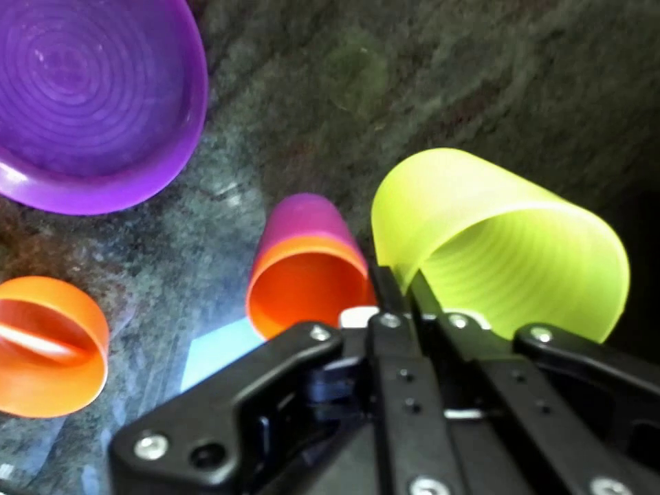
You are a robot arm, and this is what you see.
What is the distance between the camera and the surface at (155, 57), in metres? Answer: 0.31 m
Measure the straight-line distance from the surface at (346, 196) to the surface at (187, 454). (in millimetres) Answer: 305 mm
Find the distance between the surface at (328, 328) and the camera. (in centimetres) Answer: 12 cm
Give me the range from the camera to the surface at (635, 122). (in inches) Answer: 15 in
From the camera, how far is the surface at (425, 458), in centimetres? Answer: 7 cm
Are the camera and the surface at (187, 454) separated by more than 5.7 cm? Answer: yes
